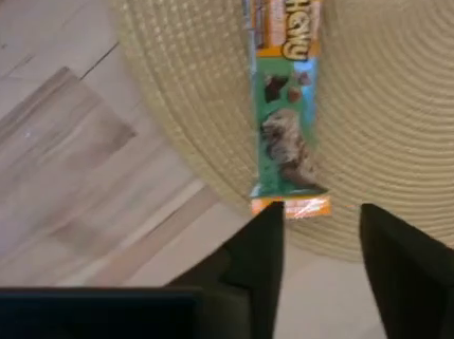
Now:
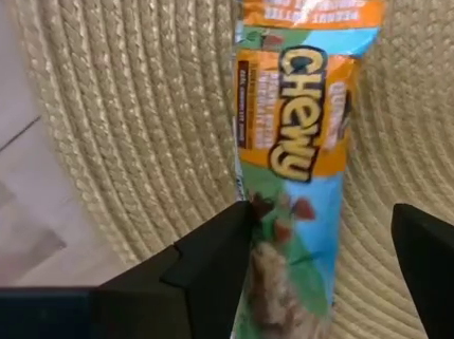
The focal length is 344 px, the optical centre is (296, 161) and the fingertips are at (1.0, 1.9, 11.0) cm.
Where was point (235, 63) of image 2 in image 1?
out of view
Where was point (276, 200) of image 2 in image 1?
[289, 75]
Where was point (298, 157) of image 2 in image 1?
[300, 46]
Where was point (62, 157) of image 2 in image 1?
[134, 70]
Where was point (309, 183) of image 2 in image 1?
[306, 61]
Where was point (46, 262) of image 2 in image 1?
[123, 148]
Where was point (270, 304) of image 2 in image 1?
[288, 148]
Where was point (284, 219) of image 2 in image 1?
[296, 86]
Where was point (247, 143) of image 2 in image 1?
[265, 44]
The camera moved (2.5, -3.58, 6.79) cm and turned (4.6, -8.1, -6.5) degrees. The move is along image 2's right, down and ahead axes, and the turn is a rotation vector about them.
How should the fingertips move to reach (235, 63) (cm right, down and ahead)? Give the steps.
Same point in image 1: out of view, so can't triangulate
Depth ≈ 9.1 cm
Right of the camera = (x − centre x) × depth / focal length = (235 − 296) × 9.1 / 344 = -1.6 cm
Down from the camera = (y − centre y) × depth / focal length = (63 − 161) × 9.1 / 344 = -2.6 cm
From the fingertips = (right, down, depth) − fingertips = (-1.6, -2.6, 9.1) − (1.0, 1.9, 11.0) = (-2.6, -4.5, -1.9) cm
Between the fingers? no
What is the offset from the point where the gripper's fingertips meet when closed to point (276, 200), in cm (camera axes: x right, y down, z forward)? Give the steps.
Same point in image 1: (289, 75)
Lens distortion: small
Without the rotation = (289, 75) rotated by (-4.6, 8.1, 6.5) degrees = (346, 106)
Disparity in y = 106 − 200 = -94 px
Pixels from centre = 106 − 161 = -55 px
Depth = (focal length × move down − pixels from centre × move ahead) / disparity = (344 × (-3.58) − (-55) × 6.79) / (-94) = (-1231.52 − (-373.45)) / (-94) = -858.07 / (-94) = 9.1 cm
Right of the camera = (x − centre x) × depth / focal length = (276 − 296) × 9.1 / 344 = -0.5 cm
Down from the camera = (y − centre y) × depth / focal length = (200 − 161) × 9.1 / 344 = 1.0 cm
From the fingertips = (right, down, depth) − fingertips = (-0.5, 1.0, 9.1) − (1.0, 1.9, 11.0) = (-1.5, -0.9, -1.9) cm
Between the fingers? maybe
